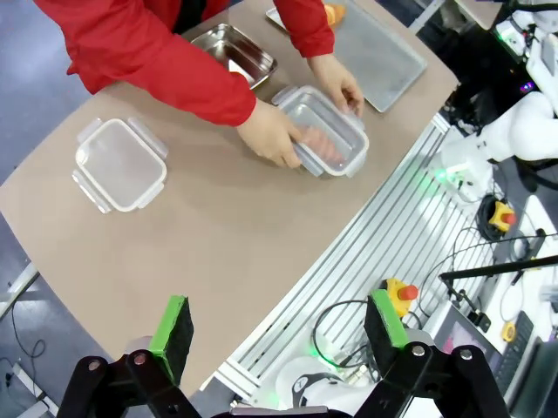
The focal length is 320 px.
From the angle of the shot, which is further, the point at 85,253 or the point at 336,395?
the point at 85,253

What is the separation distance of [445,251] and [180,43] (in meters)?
0.884

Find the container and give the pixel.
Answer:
(327, 131)

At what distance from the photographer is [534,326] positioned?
869 mm

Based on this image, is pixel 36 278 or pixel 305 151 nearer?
pixel 305 151

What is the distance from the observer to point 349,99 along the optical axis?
2.145ft

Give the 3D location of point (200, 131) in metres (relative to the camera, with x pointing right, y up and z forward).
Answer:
(-0.162, 0.169, 0.624)

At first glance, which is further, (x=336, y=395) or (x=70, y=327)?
(x=70, y=327)

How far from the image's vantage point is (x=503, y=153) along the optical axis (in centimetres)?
71.1

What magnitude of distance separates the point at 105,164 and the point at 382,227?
70.1 centimetres

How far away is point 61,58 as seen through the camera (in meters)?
1.445

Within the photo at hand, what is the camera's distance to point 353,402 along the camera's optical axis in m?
0.426

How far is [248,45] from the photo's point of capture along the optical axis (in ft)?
2.137

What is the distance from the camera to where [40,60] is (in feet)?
4.620

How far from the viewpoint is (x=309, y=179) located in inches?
25.87

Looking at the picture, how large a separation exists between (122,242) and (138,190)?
0.344 feet

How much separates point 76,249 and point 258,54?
22.35 inches

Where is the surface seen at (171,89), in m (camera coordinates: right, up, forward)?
(-0.167, 0.194, 0.446)
